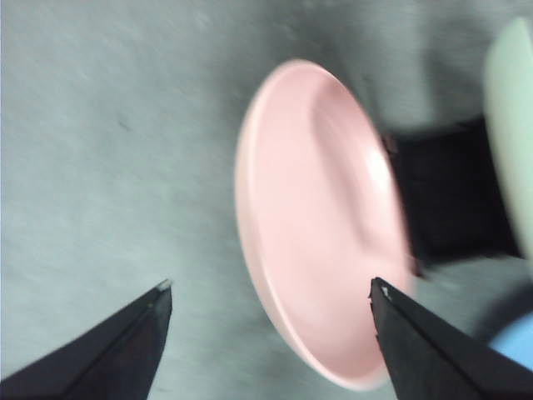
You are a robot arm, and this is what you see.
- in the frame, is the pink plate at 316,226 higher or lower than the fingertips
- higher
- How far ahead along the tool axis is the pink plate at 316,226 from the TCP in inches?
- 5.7 inches
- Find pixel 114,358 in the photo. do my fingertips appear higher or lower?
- higher
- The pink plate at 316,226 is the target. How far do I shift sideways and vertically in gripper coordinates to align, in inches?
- 1.2 inches right, 1.6 inches down
